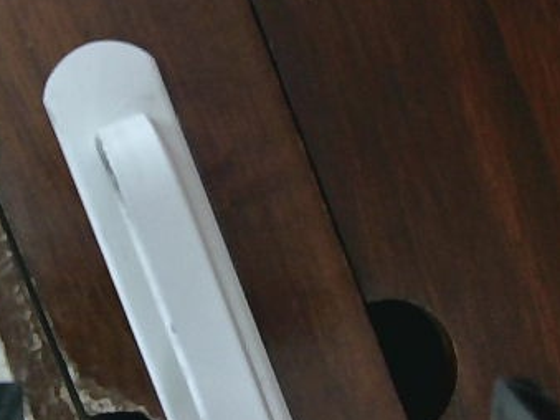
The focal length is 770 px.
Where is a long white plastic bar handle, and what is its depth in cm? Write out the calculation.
Location: (108, 103)
Edge pixels: (138, 346), (246, 304)
Span in pixels = √((246 − 138)² + (346 − 304)²) = 116 px
Physical span ≈ 2.8 cm
Distance = focal length × physical span ÷ span in pixels = 770 × 2.8 ÷ 116 = 18.6 cm
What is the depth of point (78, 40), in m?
0.20
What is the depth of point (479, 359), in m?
0.21
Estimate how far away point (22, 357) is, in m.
0.20
